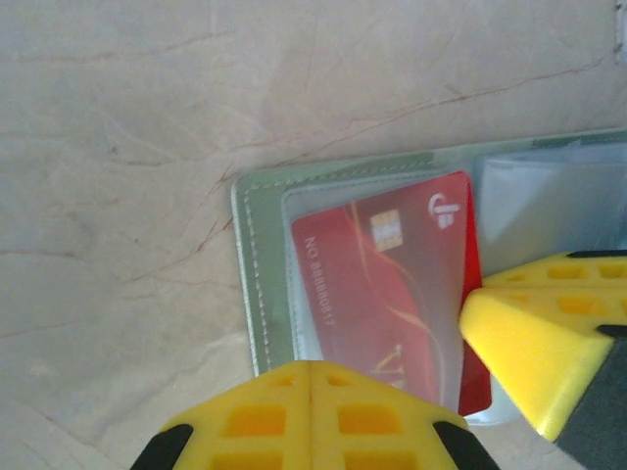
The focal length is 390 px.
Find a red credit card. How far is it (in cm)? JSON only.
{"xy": [388, 259], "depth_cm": 11.4}
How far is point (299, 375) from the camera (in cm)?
8.1
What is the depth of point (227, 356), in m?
0.109
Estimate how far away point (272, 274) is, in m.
0.108
